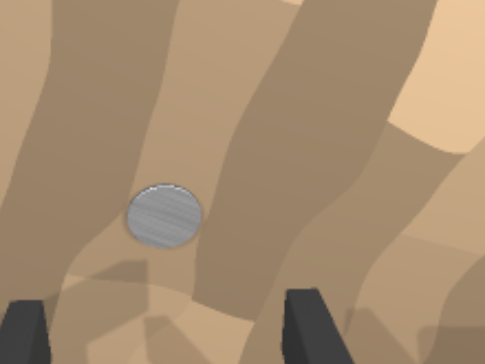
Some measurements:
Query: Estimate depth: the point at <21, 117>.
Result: approximately 16.3 cm
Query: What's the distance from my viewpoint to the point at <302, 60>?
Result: approximately 16.9 cm
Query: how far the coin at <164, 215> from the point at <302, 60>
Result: approximately 6.1 cm
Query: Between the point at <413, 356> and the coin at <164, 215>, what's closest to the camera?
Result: the coin at <164, 215>
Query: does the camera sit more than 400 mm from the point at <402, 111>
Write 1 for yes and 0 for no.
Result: 0
